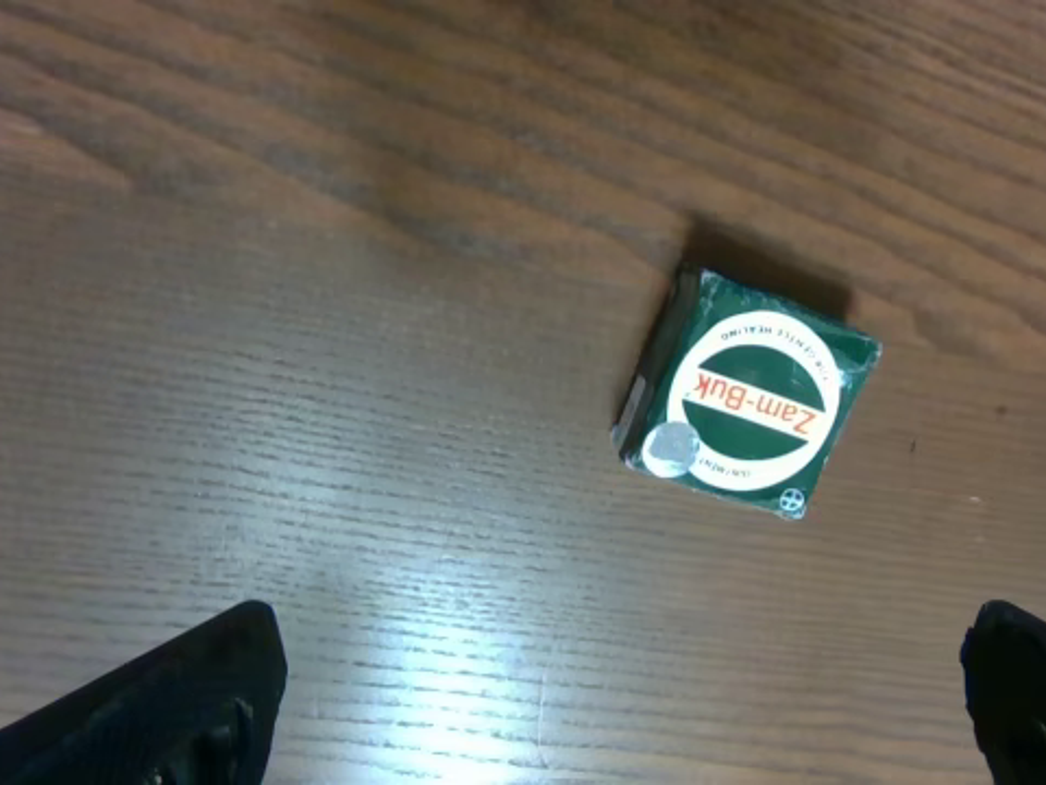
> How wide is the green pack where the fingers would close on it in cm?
About 6.5 centimeters across.
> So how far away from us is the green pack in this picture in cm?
Roughly 20.9 centimeters from the viewpoint.
